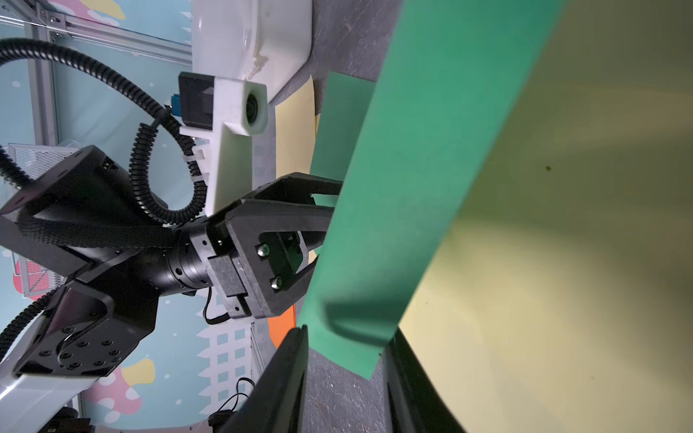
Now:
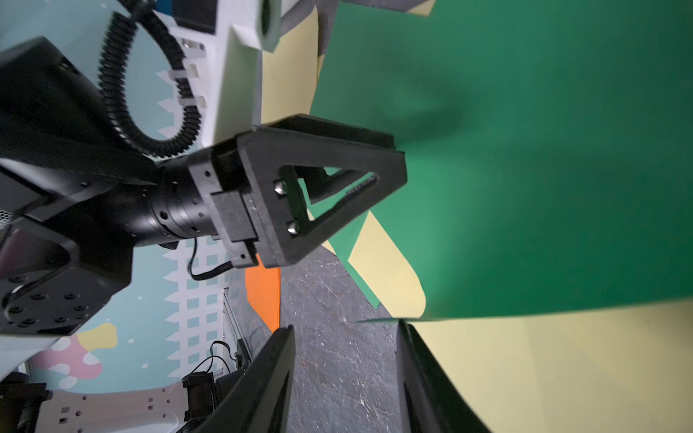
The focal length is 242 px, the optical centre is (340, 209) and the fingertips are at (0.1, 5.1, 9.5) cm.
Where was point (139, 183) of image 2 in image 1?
[159, 247]
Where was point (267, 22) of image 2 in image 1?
[254, 114]
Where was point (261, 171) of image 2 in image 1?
[244, 239]
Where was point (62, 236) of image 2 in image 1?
[102, 293]
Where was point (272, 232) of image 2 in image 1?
[257, 289]
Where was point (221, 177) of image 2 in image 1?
[214, 244]
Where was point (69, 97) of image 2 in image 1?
[108, 186]
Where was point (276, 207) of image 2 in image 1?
[259, 267]
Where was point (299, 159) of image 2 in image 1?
[275, 226]
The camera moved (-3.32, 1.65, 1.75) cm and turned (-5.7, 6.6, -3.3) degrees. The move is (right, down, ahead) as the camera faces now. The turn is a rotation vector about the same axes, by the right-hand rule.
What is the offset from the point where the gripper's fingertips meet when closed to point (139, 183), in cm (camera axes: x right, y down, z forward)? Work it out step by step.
Match in image 1: (159, 247)
Lens distortion: small, but non-square pixels can throw off triangulation
Depth by eye ≈ 15.5 cm
Right of the camera = (x - centre x) * depth / focal length = (139 - 340) * 15.5 / 242 = -12.9 cm
Down from the camera = (y - centre y) * depth / focal length = (183 - 209) * 15.5 / 242 = -1.7 cm
Offset = (right, down, depth) - fingertips = (-12.9, -1.7, 15.5) - (0.1, 5.1, 9.5) = (-13.0, -6.8, 6.0) cm
Between the fingers? no
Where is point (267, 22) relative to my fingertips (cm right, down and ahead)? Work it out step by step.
Match in image 1: (254, 114)
Lens distortion: small, but non-square pixels can throw off triangulation
Depth by eye ≈ 13.7 cm
Right of the camera ≈ -4.1 cm
Down from the camera ≈ -9.9 cm
Offset = (right, down, depth) - fingertips = (-4.1, -9.9, 13.7) - (0.1, 5.1, 9.5) = (-4.2, -15.0, 4.2) cm
Between the fingers? no
